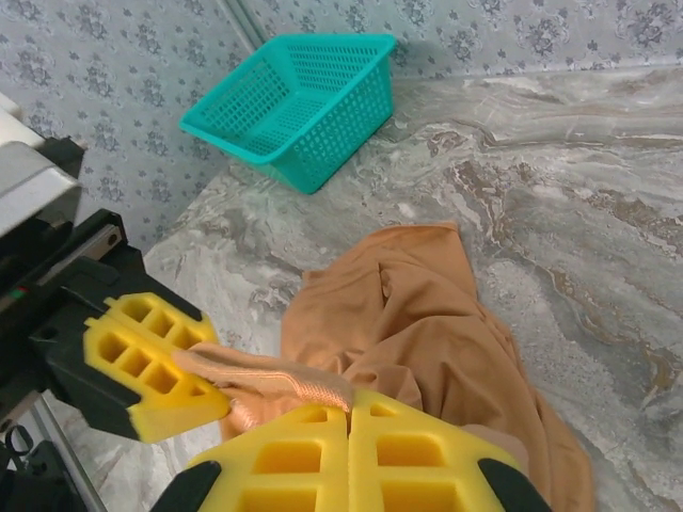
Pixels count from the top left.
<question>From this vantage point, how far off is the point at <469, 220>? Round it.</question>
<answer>45 centimeters</answer>
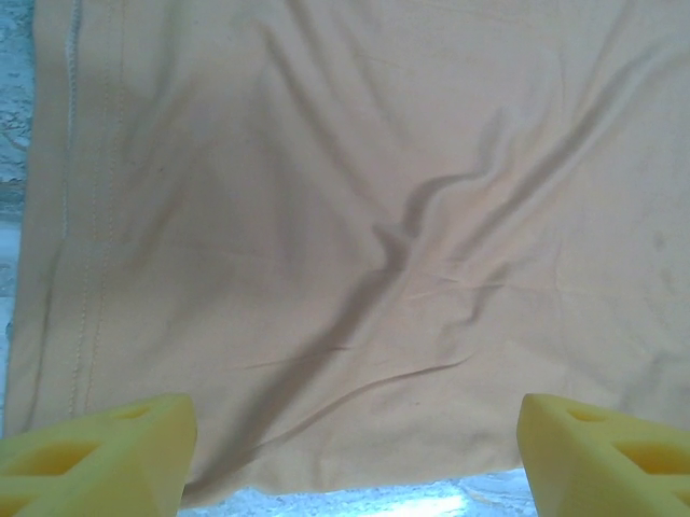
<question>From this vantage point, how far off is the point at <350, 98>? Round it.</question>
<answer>22 centimeters</answer>
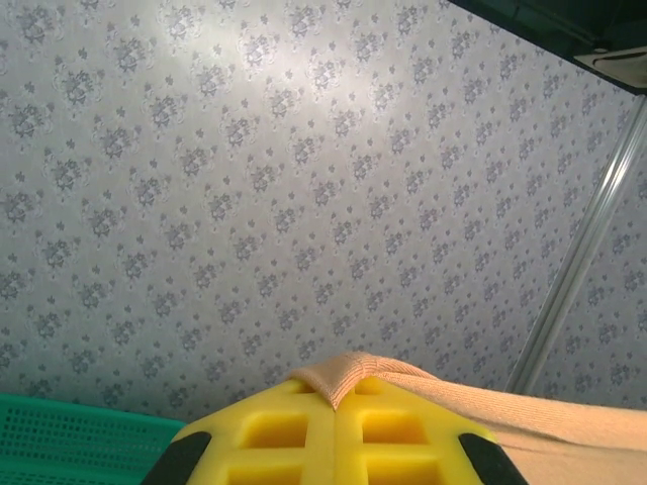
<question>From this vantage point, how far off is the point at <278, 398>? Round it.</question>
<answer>8 centimeters</answer>
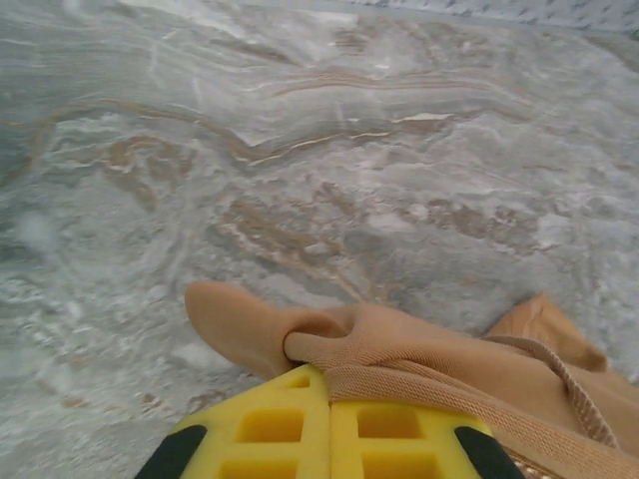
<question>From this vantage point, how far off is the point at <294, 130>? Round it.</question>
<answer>29 centimeters</answer>
